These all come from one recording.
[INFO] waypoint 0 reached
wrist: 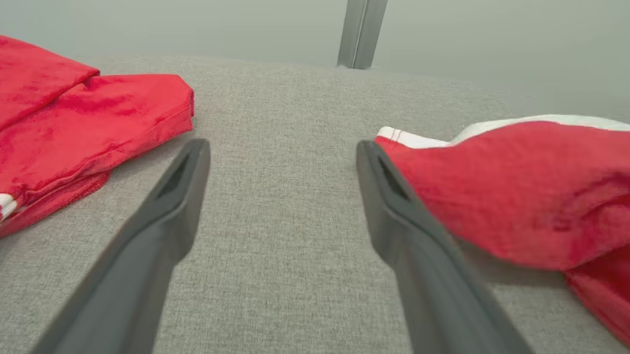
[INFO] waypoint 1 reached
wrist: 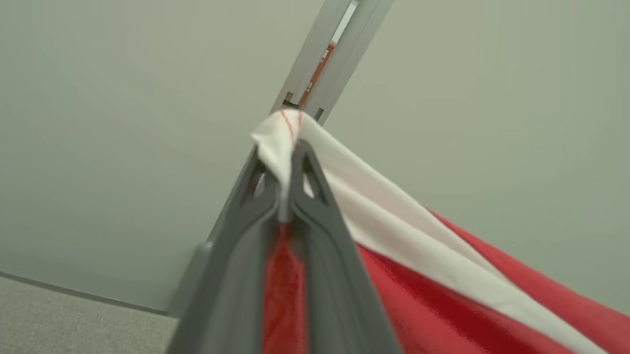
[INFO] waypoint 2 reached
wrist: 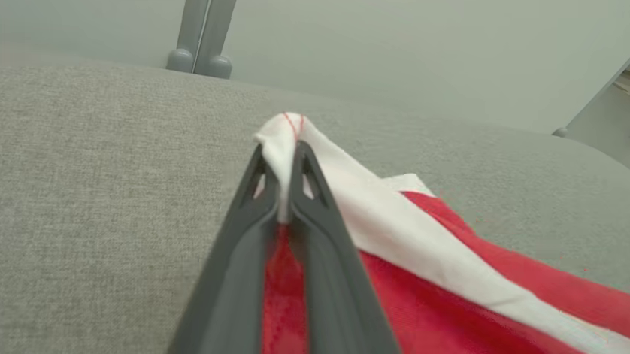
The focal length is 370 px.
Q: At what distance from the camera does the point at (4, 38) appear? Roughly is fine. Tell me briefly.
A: It's 18 inches away.
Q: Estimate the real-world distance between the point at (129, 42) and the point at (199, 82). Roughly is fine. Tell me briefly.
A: roughly 13 inches
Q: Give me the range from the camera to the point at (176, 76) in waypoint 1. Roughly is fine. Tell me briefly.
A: Somewhere near 17 inches.
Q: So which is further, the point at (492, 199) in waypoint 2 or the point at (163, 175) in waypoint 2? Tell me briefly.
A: Probably the point at (492, 199) in waypoint 2.
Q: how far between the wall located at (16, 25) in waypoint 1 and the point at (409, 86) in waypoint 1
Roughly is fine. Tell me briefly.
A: I'd say 19 inches.
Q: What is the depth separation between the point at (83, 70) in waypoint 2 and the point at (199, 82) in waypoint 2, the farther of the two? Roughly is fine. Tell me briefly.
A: Roughly 2 inches.
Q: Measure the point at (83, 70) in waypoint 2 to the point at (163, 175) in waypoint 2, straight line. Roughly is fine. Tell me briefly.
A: Somewhere around 5 inches.
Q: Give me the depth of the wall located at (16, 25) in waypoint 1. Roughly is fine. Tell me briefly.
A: Approximately 14 inches.
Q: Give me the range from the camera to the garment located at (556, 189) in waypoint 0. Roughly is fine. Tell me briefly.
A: Roughly 8 inches.
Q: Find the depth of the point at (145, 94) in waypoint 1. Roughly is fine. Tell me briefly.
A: The camera is 17 inches from the point at (145, 94) in waypoint 1.
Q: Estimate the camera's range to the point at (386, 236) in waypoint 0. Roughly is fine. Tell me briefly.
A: Around 3 inches.
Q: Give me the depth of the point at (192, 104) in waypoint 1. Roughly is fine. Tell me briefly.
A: Approximately 18 inches.
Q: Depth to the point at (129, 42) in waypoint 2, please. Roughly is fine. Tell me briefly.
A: Its depth is about 20 inches.
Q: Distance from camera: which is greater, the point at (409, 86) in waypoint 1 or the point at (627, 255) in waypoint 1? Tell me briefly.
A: The point at (627, 255) in waypoint 1 is the more distant one.
